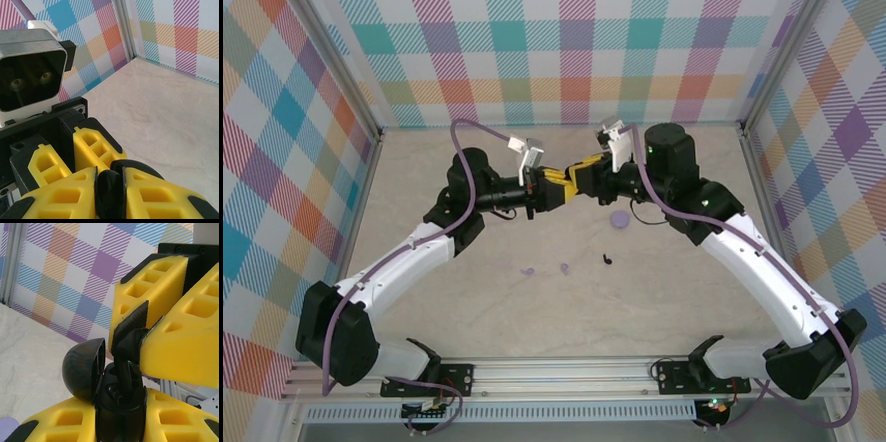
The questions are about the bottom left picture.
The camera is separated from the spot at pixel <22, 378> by 0.480 m.
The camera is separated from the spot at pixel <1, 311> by 0.683 m.
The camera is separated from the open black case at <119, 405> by 0.068 m.
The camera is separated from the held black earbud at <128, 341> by 0.069 m.
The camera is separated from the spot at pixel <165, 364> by 0.065 m.
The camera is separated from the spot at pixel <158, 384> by 0.720 m.
